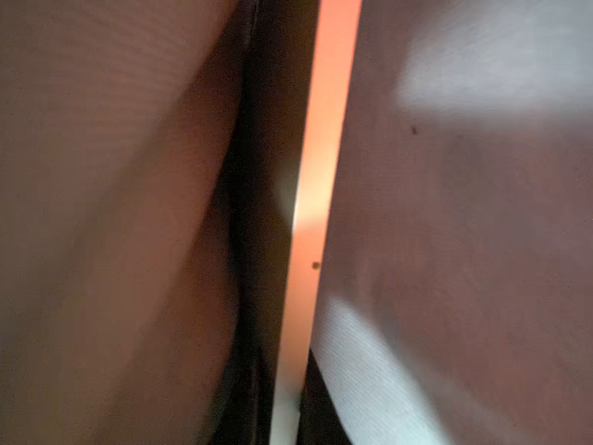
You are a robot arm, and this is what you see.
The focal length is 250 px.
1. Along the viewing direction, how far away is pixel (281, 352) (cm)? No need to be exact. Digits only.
7
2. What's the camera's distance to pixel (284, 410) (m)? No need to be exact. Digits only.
0.07
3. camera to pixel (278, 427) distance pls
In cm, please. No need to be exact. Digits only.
7
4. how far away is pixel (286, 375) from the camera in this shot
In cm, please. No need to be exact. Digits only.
7
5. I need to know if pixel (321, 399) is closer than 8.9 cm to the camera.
Yes
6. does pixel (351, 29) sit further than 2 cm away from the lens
Yes
